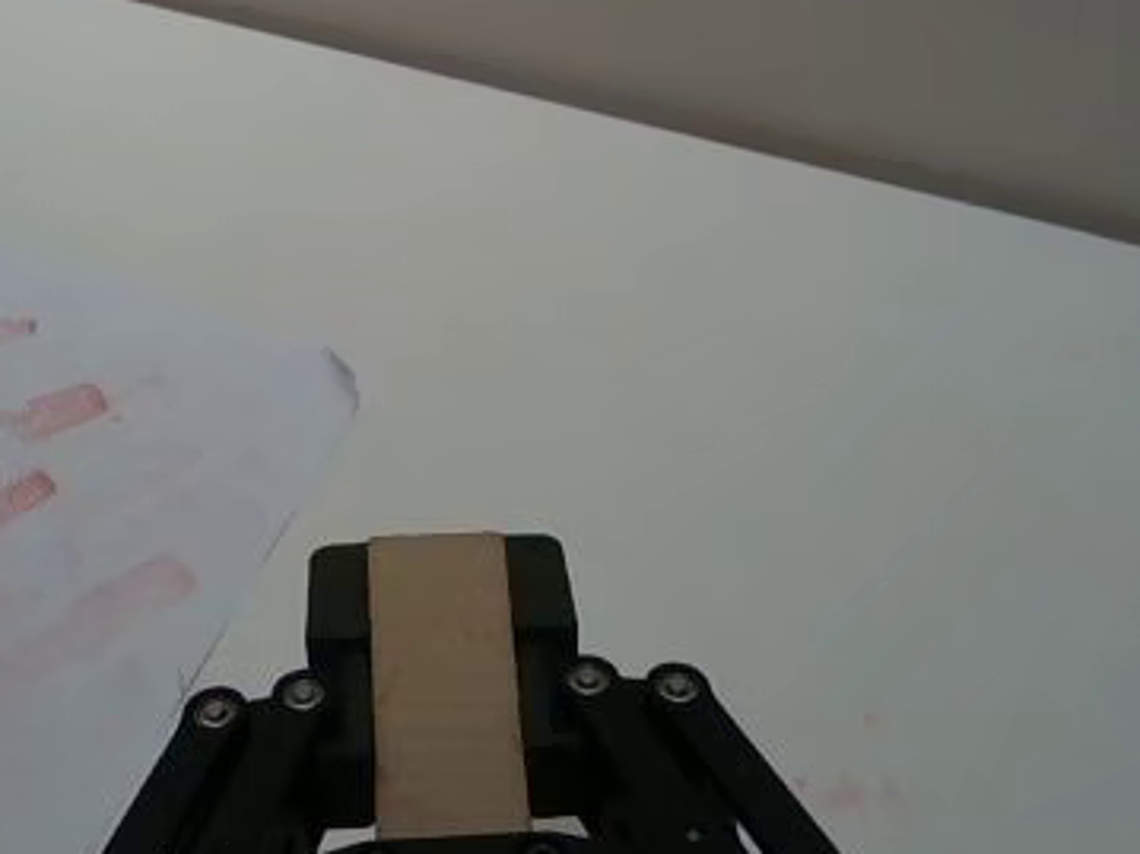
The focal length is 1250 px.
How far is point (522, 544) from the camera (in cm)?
15.5
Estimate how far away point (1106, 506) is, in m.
0.29
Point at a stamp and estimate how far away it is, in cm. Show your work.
Pixel: (446, 677)
Edge pixels: (372, 687), (515, 683)
Size in pixels = √((515 − 372)² + (687 − 683)²) = 143 px
Actual size ≈ 1.6 cm
Distance = focal length × actual size ÷ size in pixels = 1250 × 1.6 ÷ 143 = 14.0 cm
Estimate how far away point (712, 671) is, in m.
0.26
